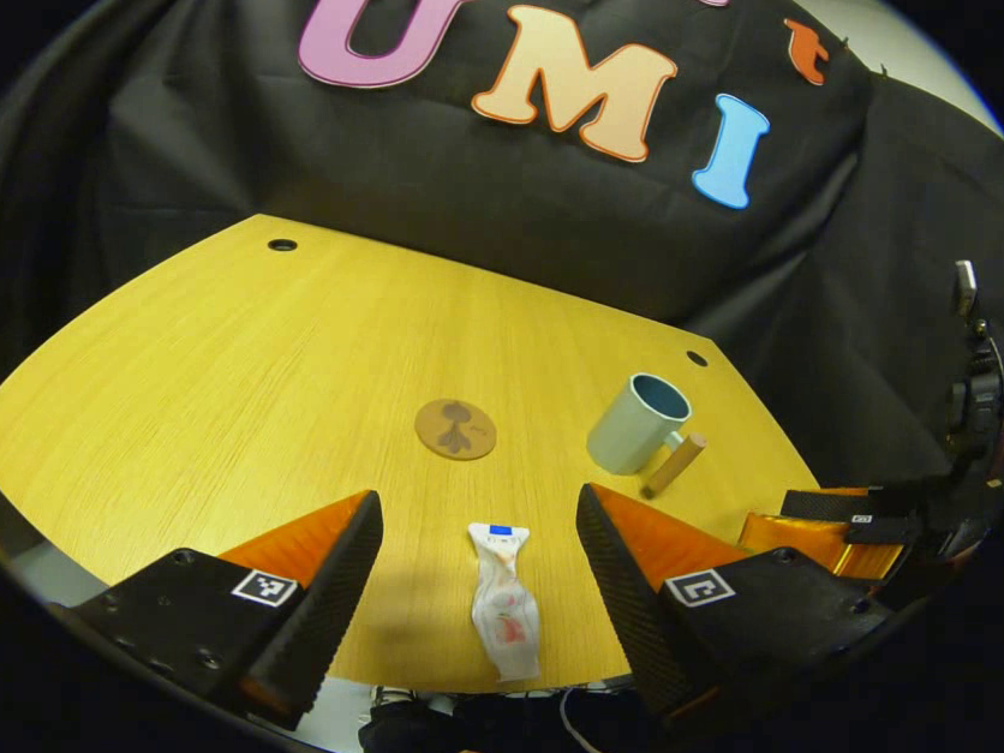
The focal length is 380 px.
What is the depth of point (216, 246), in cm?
52.5
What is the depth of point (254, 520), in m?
0.215
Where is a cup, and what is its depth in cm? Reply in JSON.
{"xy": [641, 420], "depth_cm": 33.3}
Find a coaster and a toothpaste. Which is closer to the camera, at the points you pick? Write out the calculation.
Coaster: pixel (454, 426), depth ≈ 37.1 cm
Toothpaste: pixel (508, 628), depth ≈ 19.5 cm
Comparison: 19.5 < 37.1
Closer: toothpaste
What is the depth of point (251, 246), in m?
0.565
